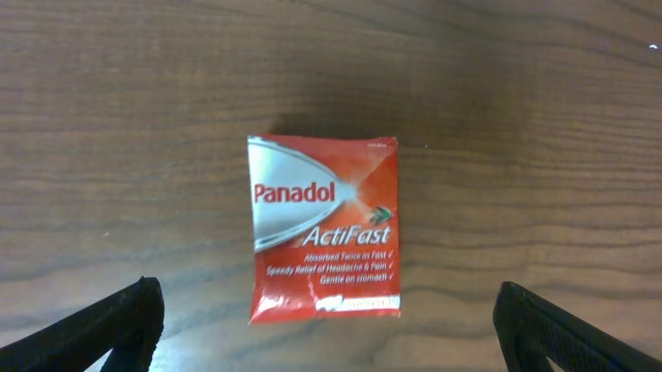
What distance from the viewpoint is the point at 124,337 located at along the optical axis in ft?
0.258

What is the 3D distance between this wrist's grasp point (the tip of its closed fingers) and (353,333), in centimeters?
10.3

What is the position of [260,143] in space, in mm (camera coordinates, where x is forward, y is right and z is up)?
(153, -31, 19)

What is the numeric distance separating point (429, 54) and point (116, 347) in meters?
0.202

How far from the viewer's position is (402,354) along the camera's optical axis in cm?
18.7

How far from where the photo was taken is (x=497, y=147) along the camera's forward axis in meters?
0.201

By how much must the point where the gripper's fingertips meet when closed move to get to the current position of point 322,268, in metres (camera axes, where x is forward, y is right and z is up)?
(0.055, -0.002, -0.002)

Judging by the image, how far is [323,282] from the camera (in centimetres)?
14.9

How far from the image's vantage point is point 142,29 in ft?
0.604

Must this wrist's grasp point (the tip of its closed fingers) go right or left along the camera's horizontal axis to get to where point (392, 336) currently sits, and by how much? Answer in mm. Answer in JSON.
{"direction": "right", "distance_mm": 36}

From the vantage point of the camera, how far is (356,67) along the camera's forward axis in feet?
0.640

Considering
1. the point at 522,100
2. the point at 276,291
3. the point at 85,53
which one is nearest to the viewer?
the point at 276,291

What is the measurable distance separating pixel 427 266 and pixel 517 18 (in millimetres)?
164

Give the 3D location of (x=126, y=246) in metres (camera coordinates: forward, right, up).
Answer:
(0.176, -0.107, -0.033)

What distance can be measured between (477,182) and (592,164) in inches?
3.03

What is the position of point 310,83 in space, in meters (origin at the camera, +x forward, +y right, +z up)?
(0.192, -0.010, 0.058)

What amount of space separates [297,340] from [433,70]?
0.569 ft

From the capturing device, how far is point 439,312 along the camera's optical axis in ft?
0.626

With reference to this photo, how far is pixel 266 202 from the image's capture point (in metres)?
0.150

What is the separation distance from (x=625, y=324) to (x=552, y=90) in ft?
0.491

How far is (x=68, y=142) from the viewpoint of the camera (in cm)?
17.7

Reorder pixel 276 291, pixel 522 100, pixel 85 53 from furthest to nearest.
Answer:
pixel 522 100 → pixel 85 53 → pixel 276 291

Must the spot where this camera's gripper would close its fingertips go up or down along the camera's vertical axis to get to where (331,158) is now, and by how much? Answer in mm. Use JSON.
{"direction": "up", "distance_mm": 47}

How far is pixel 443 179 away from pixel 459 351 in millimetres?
99

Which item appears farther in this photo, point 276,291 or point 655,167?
point 655,167

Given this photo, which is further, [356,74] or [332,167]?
[356,74]

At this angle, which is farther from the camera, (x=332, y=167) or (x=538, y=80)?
(x=538, y=80)
